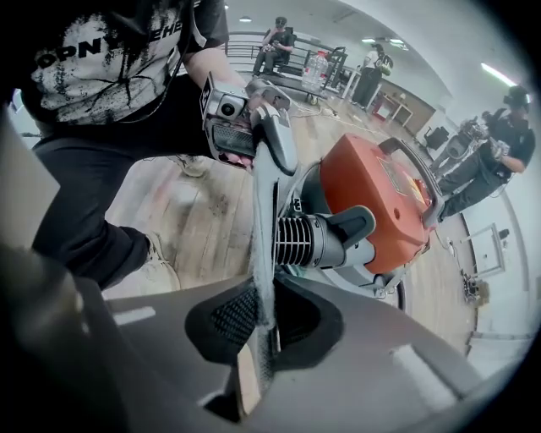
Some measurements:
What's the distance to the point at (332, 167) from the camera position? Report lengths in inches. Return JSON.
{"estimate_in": 6.5}

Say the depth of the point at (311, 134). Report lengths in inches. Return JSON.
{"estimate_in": 36.7}

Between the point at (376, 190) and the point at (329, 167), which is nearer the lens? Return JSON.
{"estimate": "point at (376, 190)"}

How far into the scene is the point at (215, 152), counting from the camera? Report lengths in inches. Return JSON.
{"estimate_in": 6.2}

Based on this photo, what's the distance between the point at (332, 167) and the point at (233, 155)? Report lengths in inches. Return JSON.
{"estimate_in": 5.5}

